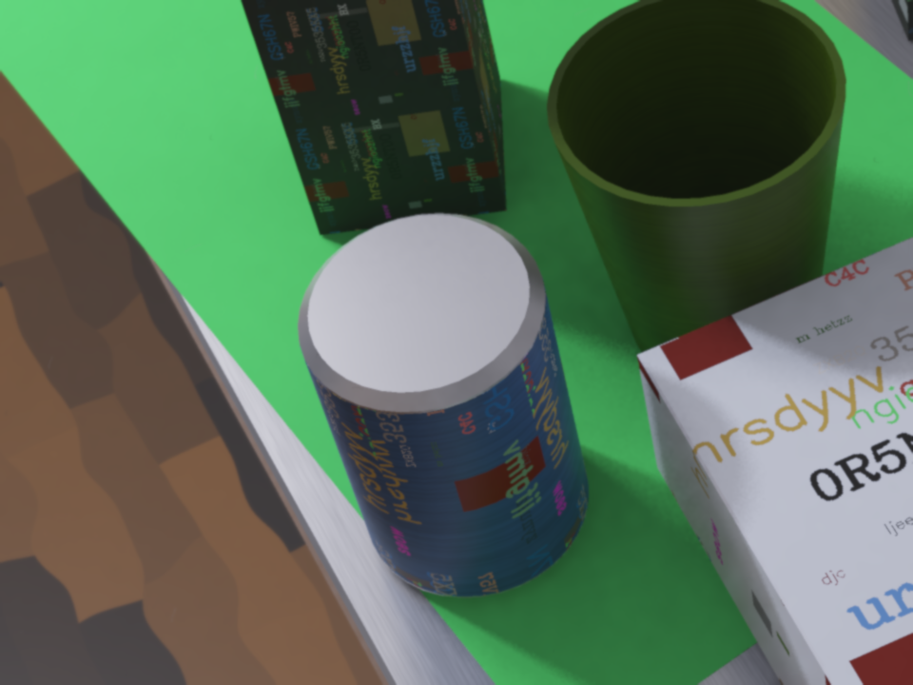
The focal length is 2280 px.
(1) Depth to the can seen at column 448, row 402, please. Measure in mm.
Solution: 646 mm
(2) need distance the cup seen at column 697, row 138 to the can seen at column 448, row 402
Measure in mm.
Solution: 170 mm
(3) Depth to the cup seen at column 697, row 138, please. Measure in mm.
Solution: 767 mm
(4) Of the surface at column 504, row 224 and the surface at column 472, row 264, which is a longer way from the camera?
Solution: The surface at column 504, row 224
